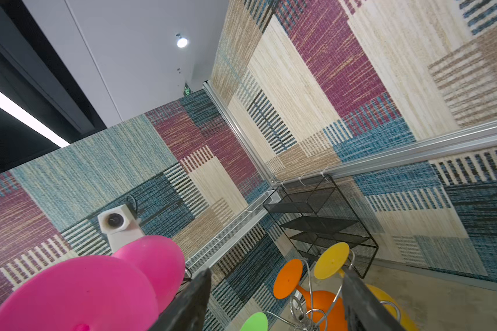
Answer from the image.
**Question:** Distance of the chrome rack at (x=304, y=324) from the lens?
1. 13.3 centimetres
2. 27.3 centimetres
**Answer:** 2. 27.3 centimetres

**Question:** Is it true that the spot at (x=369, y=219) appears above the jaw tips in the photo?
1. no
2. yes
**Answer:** 2. yes

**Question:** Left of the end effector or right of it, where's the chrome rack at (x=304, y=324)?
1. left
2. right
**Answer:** 2. right

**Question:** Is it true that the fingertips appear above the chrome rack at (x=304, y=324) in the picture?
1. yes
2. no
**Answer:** 1. yes

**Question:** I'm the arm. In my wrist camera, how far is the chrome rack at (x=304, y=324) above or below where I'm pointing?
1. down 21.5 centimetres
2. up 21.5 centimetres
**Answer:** 1. down 21.5 centimetres

